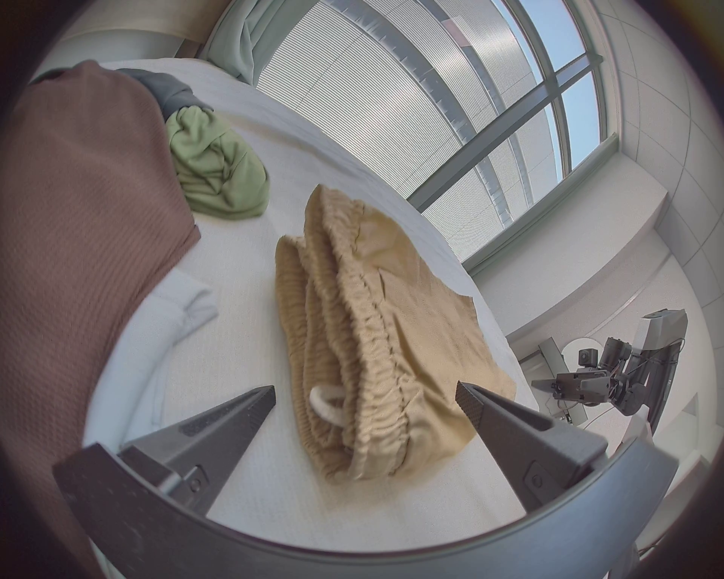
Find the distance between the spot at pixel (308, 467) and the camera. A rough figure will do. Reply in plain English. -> Approximately 75 mm.
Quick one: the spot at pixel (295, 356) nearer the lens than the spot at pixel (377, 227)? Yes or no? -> Yes
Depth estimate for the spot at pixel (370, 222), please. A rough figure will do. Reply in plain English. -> I'd say 133 mm.
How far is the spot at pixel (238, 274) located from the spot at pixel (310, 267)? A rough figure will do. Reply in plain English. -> Approximately 58 mm.
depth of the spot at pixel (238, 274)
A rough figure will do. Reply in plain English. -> About 114 mm.
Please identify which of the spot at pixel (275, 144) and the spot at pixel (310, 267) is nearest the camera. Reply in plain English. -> It looks like the spot at pixel (310, 267) is nearer.
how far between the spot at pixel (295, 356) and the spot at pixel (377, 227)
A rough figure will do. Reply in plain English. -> That's roughly 106 mm.
